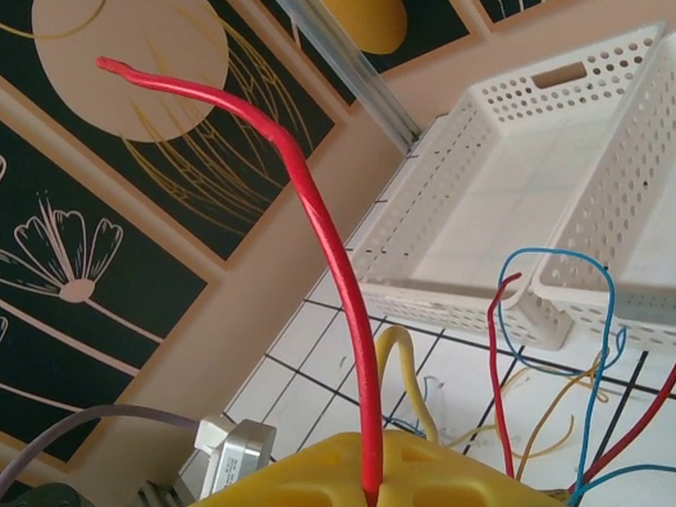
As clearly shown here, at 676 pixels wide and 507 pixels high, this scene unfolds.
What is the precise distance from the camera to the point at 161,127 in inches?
29.21

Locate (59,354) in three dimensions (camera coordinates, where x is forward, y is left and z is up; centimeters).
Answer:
(67.9, 36.9, -13.4)

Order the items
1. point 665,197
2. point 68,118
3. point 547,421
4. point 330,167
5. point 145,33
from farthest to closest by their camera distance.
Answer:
point 330,167
point 145,33
point 68,118
point 665,197
point 547,421

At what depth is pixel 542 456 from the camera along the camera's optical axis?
1.157 ft

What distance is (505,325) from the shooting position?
40.9 cm

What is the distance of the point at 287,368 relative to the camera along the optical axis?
0.678 meters

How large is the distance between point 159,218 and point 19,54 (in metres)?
0.256

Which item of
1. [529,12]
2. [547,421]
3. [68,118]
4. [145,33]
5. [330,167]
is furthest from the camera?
[330,167]

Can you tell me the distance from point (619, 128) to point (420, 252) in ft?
0.898

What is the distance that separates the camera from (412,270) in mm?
617

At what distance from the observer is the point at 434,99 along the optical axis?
854 millimetres

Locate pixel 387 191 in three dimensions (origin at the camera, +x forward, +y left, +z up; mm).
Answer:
(824, -81, 100)

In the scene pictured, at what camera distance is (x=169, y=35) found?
746mm

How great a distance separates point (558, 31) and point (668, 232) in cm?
33.7

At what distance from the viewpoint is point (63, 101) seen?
67.8 cm

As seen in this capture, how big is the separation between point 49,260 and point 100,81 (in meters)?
0.249

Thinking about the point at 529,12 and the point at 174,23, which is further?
the point at 174,23

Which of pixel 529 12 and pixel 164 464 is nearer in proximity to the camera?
pixel 529 12

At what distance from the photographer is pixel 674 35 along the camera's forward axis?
1.421 ft

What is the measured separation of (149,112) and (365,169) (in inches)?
14.59

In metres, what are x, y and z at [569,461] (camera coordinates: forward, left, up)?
(0.336, -0.160, -0.144)

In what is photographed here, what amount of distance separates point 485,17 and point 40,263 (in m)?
0.664

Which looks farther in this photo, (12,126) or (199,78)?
(199,78)
